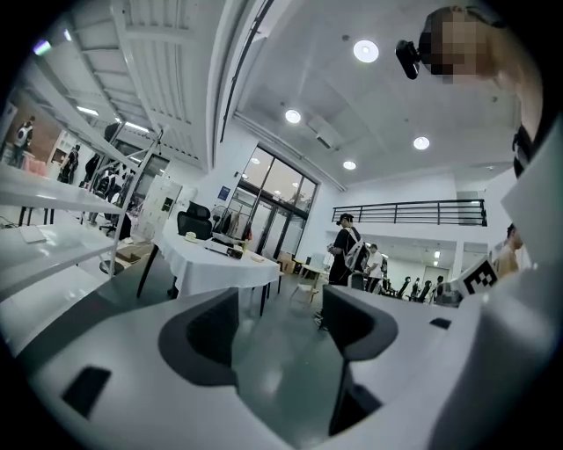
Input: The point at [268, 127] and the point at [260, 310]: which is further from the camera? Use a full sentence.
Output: When the point at [268, 127] and the point at [260, 310] are compared by camera distance, the farther is the point at [268, 127].
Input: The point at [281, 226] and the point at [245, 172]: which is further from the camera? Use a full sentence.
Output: When the point at [281, 226] and the point at [245, 172] are compared by camera distance, the farther is the point at [281, 226].
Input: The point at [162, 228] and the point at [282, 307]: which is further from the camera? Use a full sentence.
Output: When the point at [162, 228] and the point at [282, 307] are compared by camera distance, the farther is the point at [162, 228].
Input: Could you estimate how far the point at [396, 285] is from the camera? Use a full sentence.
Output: In this image, the depth of the point at [396, 285] is roughly 3.77 meters.
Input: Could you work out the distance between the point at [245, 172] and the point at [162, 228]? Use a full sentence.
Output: The point at [245, 172] and the point at [162, 228] sit about 3.41 meters from each other.
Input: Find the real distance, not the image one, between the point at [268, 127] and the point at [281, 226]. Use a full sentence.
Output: The actual distance between the point at [268, 127] and the point at [281, 226] is close to 4.16 meters.
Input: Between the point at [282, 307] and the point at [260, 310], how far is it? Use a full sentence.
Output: Measured in 3D, the distance from the point at [260, 310] to the point at [282, 307] is 0.60 meters.
